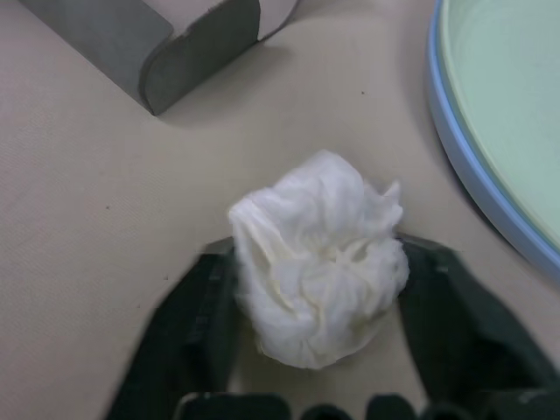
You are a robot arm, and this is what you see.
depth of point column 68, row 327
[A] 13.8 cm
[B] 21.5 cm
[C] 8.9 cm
[C]

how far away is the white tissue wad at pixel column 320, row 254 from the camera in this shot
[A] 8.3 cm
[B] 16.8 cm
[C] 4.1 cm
[A]

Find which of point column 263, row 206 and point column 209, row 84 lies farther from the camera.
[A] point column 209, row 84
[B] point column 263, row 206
[A]

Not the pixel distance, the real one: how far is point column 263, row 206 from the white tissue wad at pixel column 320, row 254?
1.8 cm

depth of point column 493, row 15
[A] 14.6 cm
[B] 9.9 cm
[A]

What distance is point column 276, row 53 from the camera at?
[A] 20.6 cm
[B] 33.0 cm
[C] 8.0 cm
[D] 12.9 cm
[D]

